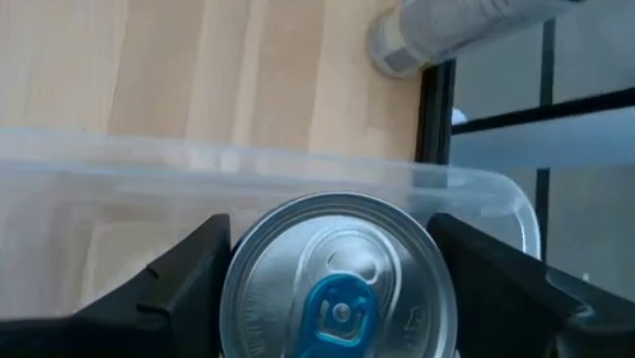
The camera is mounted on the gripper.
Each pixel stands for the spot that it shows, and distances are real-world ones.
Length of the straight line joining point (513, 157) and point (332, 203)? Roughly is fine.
~113 centimeters.
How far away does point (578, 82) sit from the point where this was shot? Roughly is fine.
~161 centimeters.
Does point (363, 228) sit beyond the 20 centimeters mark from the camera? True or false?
False.
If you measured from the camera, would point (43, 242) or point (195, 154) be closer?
Point (43, 242).
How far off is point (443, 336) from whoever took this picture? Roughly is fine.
~9 centimeters.
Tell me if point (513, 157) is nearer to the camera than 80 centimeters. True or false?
False.
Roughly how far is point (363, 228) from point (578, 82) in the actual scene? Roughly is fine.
~184 centimeters.
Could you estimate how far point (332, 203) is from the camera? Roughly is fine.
~9 centimeters.
